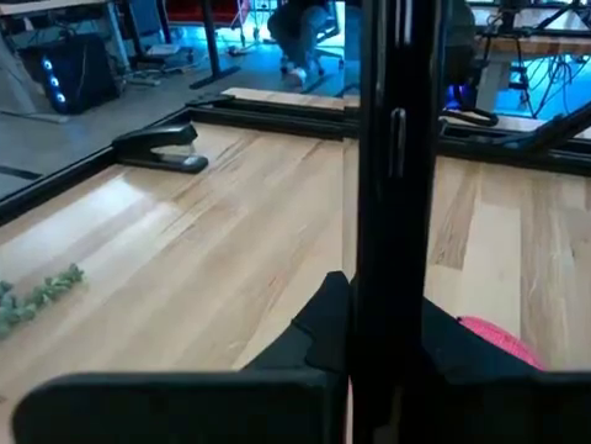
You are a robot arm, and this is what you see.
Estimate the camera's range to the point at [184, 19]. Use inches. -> 183.8
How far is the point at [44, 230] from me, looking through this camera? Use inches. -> 17.1
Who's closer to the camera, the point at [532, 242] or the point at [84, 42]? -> point at [532, 242]
